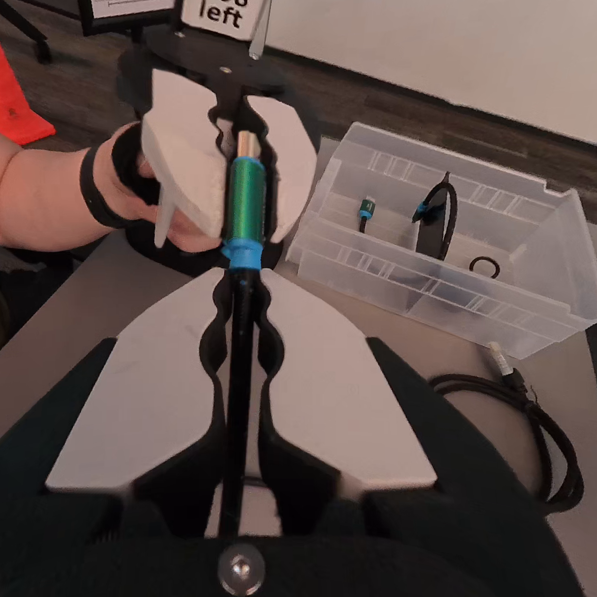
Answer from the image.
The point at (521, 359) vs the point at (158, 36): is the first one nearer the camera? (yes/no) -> No.
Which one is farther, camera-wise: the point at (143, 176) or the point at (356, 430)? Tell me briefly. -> The point at (143, 176), it's more distant.
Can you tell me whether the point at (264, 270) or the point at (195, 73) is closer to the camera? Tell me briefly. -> Looks like the point at (264, 270).
